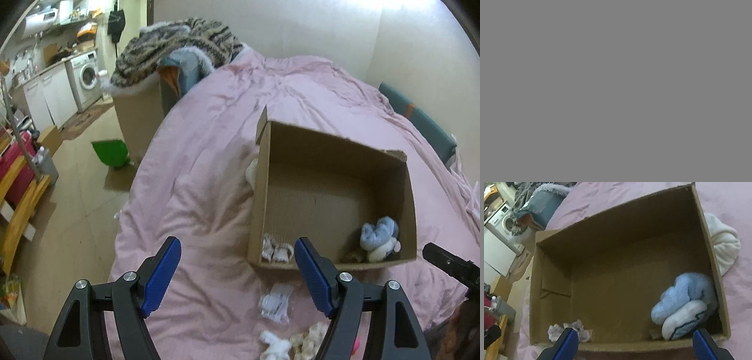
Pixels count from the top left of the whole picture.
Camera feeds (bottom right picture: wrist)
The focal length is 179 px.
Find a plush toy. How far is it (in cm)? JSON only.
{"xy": [685, 306], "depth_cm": 20.3}
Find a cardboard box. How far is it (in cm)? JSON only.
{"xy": [557, 292], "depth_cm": 32.4}
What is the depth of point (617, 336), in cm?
28.9
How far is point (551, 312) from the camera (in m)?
0.300
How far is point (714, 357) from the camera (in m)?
0.080
